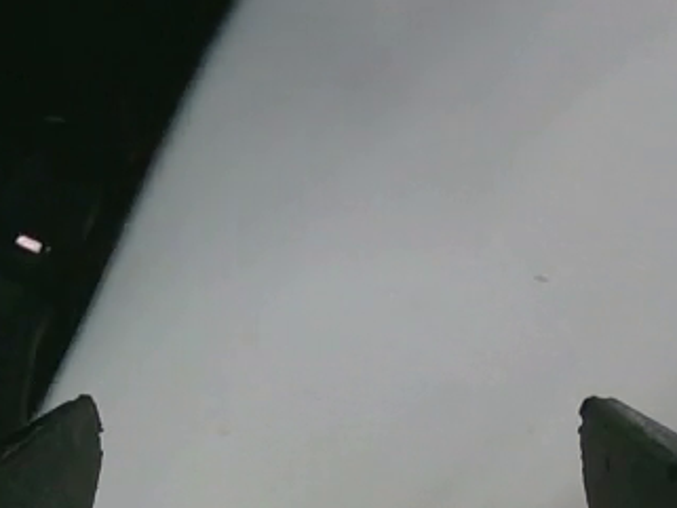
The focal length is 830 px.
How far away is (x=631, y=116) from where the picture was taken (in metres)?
0.207

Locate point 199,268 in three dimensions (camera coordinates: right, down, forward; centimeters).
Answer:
(-3.4, 0.4, 20.5)

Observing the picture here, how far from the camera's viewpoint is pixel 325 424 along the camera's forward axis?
0.236m

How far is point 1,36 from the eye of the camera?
0.165m

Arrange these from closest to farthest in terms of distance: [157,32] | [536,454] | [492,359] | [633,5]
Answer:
[157,32] → [633,5] → [492,359] → [536,454]

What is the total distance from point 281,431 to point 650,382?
0.378 ft

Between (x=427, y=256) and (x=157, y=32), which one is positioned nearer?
(x=157, y=32)

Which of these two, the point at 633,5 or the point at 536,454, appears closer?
the point at 633,5

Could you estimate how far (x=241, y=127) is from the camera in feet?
0.624

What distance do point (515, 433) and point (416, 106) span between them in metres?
0.112

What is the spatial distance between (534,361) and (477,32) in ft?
0.324

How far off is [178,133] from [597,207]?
0.359ft

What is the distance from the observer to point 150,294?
0.206 m

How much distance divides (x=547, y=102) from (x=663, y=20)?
0.105 ft

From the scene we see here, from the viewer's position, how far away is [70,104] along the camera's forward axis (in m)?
0.174

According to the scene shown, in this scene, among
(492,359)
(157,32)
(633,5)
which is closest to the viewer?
(157,32)

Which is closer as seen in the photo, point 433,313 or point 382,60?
point 382,60

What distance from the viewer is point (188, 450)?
0.232 m

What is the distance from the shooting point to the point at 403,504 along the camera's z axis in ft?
0.848

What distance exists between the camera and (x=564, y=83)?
199 millimetres

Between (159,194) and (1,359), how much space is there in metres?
0.058

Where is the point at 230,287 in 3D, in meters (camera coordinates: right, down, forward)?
(-0.027, 0.009, 0.209)

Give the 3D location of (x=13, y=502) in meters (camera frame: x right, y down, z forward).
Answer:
(-0.044, 0.033, 0.108)
